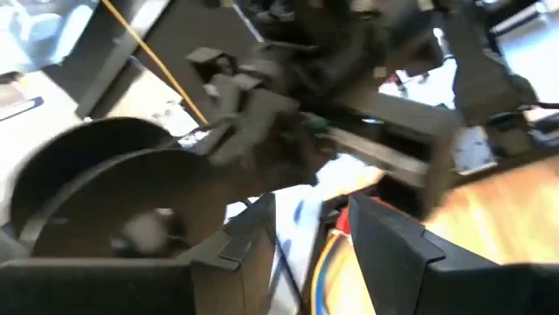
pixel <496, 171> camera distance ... 442 millimeters
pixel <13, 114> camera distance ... 3033 millimeters
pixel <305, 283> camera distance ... 518 millimeters
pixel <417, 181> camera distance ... 114 millimeters
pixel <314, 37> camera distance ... 144 millimeters
